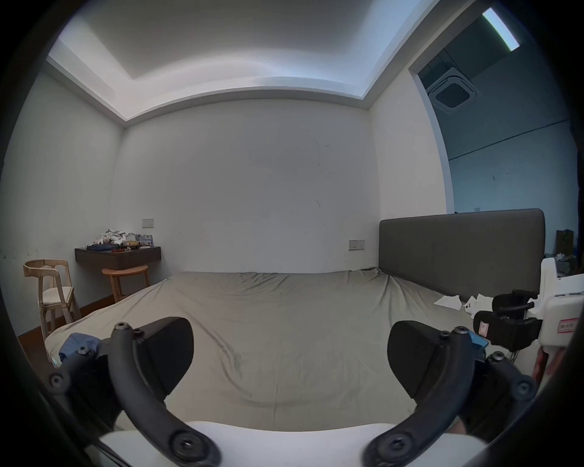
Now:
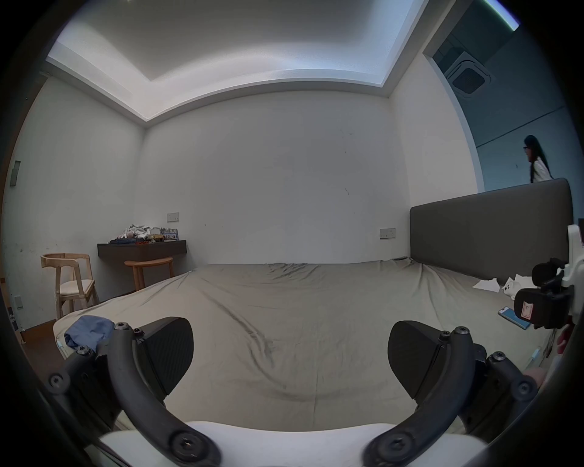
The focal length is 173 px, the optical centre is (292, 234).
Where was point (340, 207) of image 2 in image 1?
[311, 219]
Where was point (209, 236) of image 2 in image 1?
[183, 244]
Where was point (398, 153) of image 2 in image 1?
[372, 167]
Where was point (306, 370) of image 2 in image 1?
[268, 381]
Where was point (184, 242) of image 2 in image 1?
[159, 248]
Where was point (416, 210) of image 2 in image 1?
[386, 223]
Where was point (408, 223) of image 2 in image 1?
[377, 235]
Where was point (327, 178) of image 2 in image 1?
[299, 190]
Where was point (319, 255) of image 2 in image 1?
[289, 265]
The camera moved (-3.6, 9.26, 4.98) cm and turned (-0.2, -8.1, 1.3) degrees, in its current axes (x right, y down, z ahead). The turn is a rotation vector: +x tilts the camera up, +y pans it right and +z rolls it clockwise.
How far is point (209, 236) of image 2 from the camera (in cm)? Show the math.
In image 1: (183, 244)
Lens distortion: too large to triangulate
Depth: about 158.0 cm
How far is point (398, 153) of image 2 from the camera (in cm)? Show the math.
In image 1: (372, 167)
Lens distortion: too large to triangulate
Depth: about 145.9 cm
